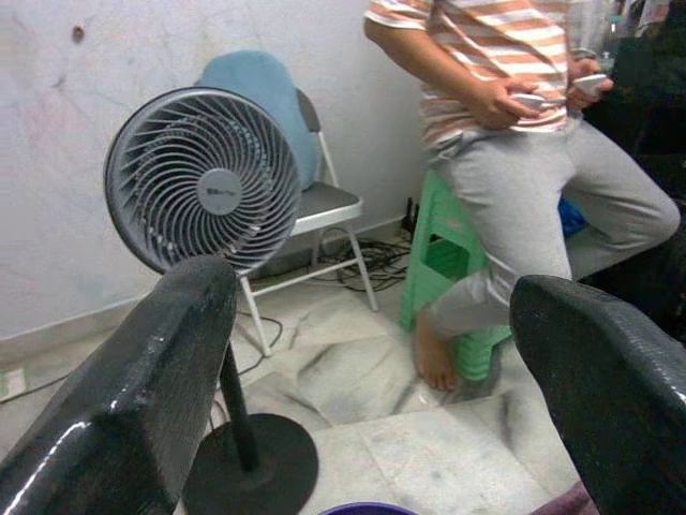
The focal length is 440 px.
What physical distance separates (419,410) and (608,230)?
65.6 centimetres

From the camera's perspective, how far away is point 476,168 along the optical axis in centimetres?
91.4

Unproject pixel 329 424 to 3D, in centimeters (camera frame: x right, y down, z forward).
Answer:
(-4.1, 39.6, 105.0)

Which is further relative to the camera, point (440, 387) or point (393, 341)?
point (393, 341)

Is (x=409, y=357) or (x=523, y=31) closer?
(x=523, y=31)

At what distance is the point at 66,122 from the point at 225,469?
953mm

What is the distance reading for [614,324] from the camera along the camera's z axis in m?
0.070

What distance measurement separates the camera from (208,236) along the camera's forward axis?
59.5cm

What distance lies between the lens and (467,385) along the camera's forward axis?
1.153 m

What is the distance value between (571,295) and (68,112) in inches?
53.23

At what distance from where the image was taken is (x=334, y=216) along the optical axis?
123.1 cm

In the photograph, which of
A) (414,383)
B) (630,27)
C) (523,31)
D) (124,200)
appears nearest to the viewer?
(124,200)

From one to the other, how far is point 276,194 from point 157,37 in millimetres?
855

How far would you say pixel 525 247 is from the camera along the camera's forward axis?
2.730 ft

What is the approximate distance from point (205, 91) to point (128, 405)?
0.570m

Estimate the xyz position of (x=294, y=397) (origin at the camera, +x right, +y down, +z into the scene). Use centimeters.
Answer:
(-13.5, 35.5, 112.5)

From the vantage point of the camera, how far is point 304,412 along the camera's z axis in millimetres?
1080

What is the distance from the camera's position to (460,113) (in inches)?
37.69

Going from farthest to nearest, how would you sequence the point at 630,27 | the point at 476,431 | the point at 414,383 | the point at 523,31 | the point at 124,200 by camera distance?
the point at 630,27
the point at 414,383
the point at 476,431
the point at 523,31
the point at 124,200

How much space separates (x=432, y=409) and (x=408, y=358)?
0.602 ft

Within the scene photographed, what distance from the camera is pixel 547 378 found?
0.089m

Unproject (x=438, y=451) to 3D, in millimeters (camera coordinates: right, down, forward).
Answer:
(208, 432, 985)

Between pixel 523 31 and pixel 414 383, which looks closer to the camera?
pixel 523 31
